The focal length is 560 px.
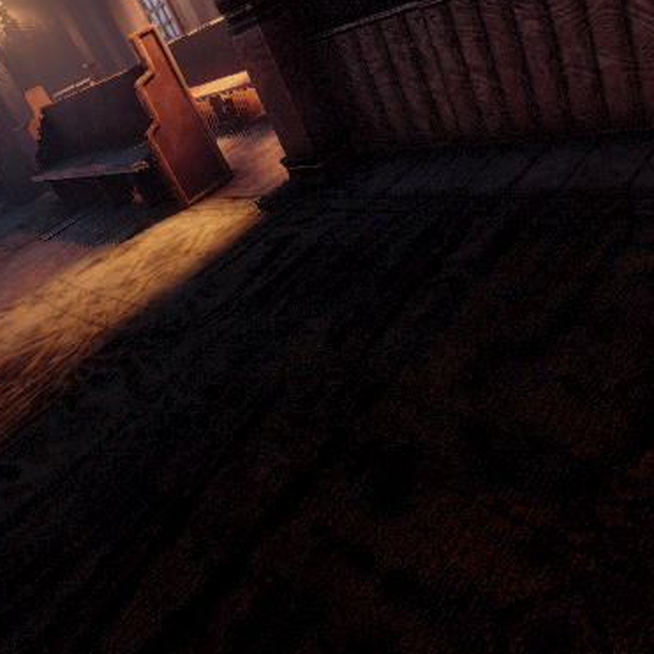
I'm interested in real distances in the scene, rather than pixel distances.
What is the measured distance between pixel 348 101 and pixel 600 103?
4.99ft

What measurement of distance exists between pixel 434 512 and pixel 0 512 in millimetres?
1624

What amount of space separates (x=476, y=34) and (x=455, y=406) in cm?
197

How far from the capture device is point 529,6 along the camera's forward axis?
2417mm

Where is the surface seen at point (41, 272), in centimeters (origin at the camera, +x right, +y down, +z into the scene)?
(-242, -48, 459)

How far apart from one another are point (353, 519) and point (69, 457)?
1.27 metres

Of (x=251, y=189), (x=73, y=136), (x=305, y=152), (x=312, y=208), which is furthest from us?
(x=73, y=136)

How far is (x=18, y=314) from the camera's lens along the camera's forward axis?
383 centimetres

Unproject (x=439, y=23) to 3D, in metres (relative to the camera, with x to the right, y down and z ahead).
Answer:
(0.58, -1.56, 2.73)

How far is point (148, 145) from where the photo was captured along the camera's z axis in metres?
3.96

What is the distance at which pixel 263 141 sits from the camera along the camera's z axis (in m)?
5.12

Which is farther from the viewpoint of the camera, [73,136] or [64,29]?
[64,29]

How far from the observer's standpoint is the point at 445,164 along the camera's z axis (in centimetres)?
307

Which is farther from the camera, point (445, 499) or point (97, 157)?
point (97, 157)

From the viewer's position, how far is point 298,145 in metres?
3.46

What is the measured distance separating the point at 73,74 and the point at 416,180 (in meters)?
11.3

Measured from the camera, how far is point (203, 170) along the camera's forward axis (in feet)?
14.1

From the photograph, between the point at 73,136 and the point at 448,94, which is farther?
the point at 73,136

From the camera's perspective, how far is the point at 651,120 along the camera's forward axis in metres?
2.47

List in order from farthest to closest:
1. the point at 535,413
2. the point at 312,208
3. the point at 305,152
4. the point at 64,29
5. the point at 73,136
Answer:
the point at 64,29 > the point at 73,136 > the point at 305,152 > the point at 312,208 > the point at 535,413

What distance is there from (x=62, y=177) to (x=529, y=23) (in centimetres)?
448

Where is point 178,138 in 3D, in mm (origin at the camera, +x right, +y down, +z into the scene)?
(-1148, -1469, 4112)

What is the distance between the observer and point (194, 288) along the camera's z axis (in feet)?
9.83
